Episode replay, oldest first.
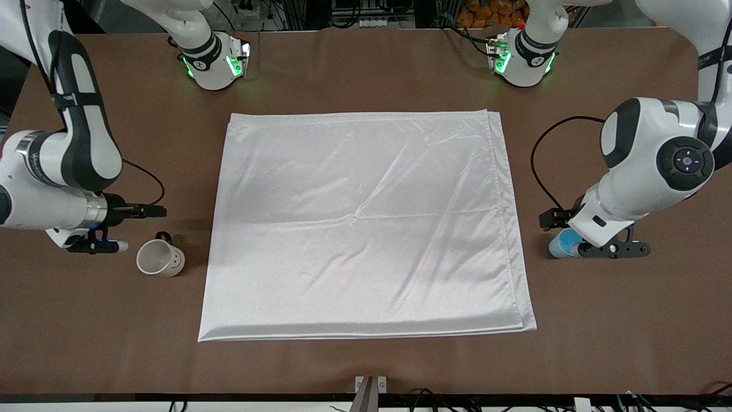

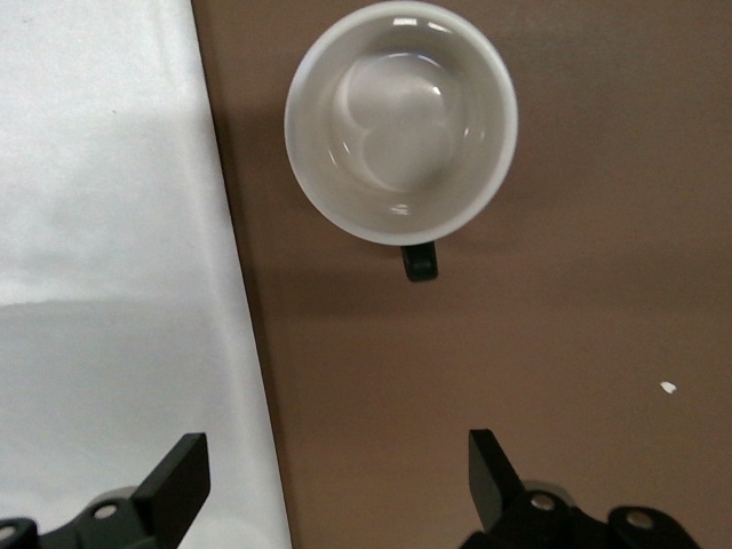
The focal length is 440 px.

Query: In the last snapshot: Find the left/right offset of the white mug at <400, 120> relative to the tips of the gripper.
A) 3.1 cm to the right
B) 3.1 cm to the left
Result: A)
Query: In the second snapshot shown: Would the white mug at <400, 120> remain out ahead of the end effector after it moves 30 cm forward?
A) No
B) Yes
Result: A)
